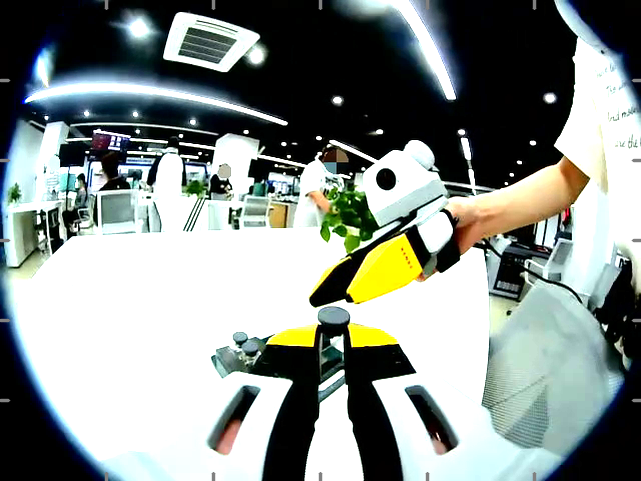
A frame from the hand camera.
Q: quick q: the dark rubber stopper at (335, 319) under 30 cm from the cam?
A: yes
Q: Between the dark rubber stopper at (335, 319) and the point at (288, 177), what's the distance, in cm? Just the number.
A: 602
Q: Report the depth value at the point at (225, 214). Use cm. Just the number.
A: 309
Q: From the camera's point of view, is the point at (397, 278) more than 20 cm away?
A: no
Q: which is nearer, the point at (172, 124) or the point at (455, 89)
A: point at (455, 89)
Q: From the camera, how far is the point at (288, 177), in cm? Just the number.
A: 580
